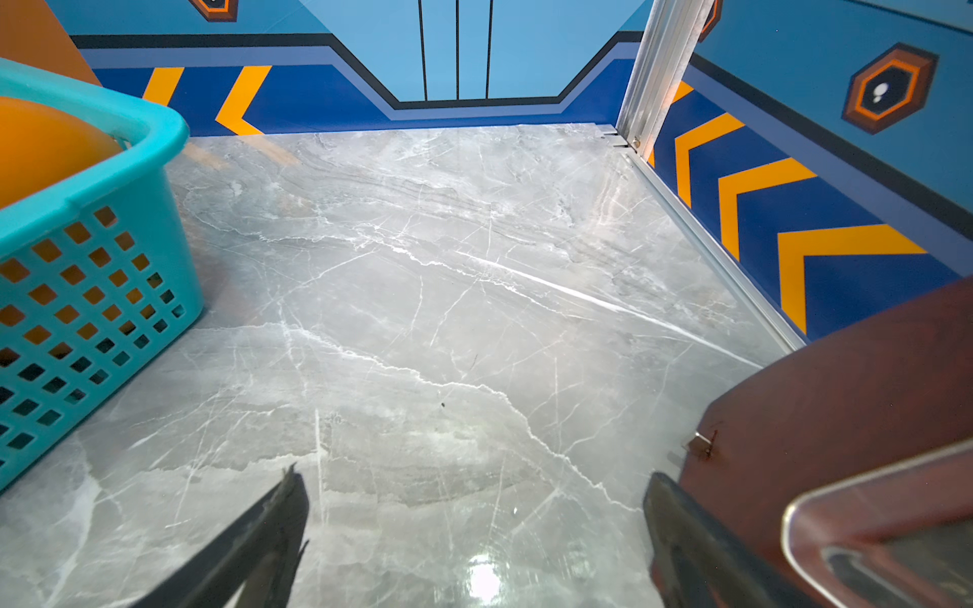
Getting the fingertips onto the teal basket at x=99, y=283 requires moving 165 mm to the left, 26 mm up and 71 mm forward.
